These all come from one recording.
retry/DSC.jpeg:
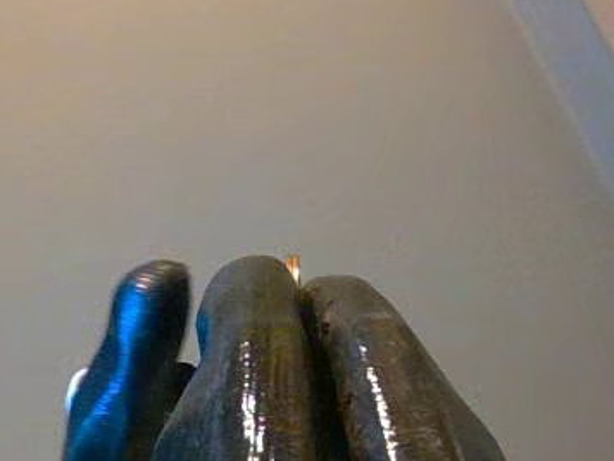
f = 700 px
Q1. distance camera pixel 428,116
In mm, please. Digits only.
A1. 881

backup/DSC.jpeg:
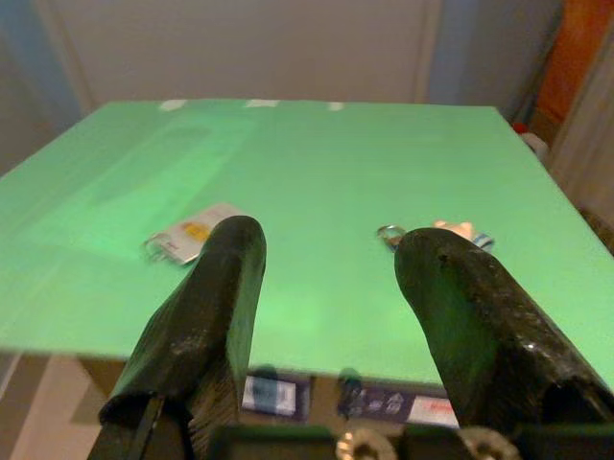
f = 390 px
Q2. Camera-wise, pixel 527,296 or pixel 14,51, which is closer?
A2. pixel 527,296

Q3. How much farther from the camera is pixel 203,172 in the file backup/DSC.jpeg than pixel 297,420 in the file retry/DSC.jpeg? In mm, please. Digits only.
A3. 391

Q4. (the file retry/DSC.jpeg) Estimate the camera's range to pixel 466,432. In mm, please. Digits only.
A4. 65

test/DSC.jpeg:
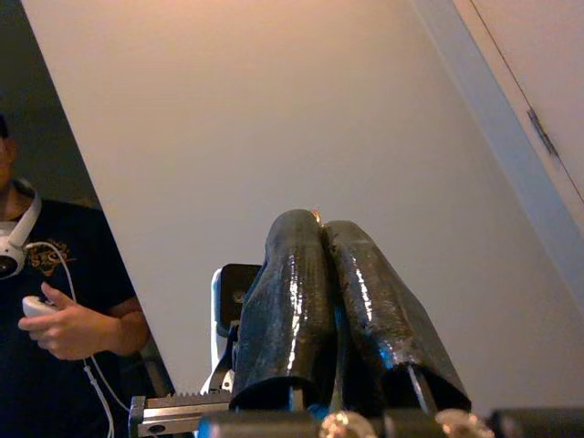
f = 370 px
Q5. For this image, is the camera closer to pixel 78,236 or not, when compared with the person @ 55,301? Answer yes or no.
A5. no

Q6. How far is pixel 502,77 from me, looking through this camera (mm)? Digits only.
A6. 854

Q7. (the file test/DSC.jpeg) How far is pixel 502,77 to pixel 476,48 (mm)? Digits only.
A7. 89

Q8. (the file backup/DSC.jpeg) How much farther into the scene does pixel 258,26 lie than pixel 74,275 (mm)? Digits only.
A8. 554

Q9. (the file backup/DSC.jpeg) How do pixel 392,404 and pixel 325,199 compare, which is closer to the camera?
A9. pixel 392,404

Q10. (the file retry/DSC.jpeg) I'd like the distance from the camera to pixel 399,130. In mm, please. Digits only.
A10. 861

